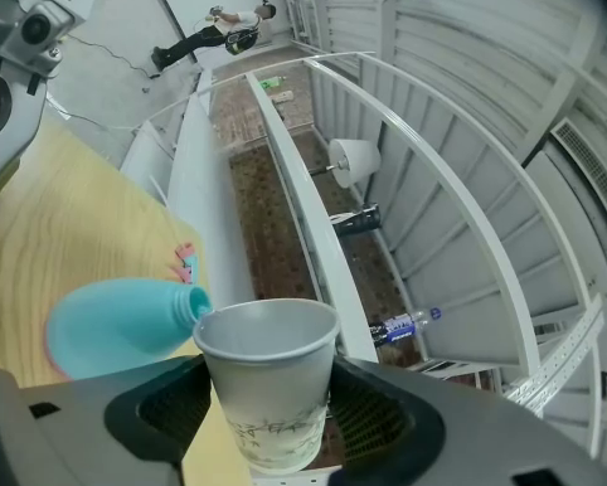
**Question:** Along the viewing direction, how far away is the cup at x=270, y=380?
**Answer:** 1.9 inches

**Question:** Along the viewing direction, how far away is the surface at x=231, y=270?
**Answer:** 31.8 inches

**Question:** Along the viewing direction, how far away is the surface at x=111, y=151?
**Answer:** 31.4 inches

